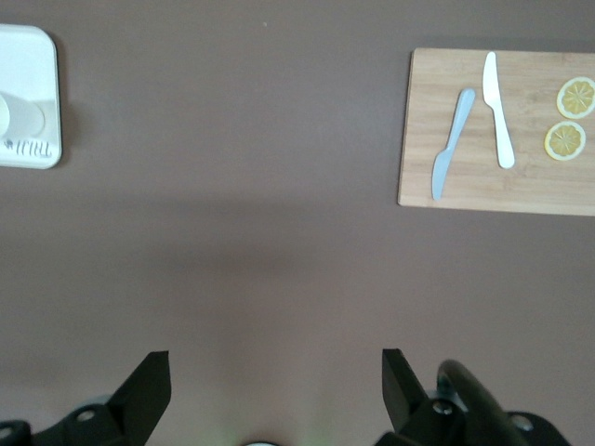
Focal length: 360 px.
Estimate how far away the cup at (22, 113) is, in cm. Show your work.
Real size: about 6.2 cm
Edges: (22, 99), (22, 138)
Apparent size = 138 - 99 = 39 px
Depth = focal length * real size / apparent size = 360 * 6.2 / 39 = 57.2 cm
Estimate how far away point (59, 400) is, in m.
0.708
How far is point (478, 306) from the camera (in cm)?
61.7
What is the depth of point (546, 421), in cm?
9.5
